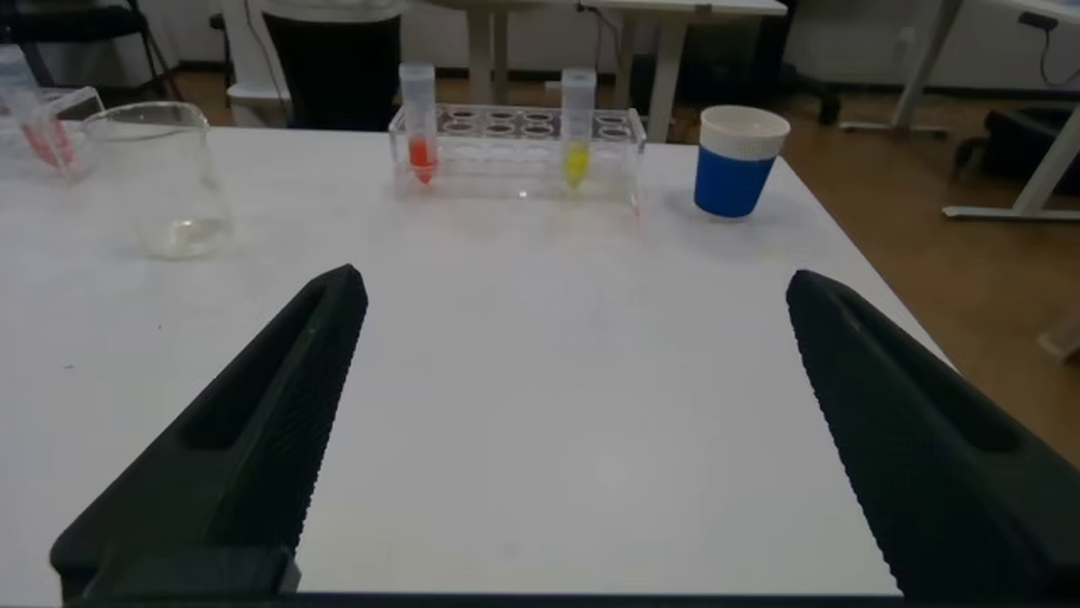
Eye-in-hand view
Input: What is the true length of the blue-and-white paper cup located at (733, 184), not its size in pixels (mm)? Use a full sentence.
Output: In the real world, the longest dimension of the blue-and-white paper cup located at (733, 184) is about 104 millimetres.
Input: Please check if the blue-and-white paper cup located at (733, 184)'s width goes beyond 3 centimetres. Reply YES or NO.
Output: YES
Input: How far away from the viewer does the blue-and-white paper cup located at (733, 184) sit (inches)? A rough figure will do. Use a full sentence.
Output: The range from the camera to the blue-and-white paper cup located at (733, 184) is 20 inches.
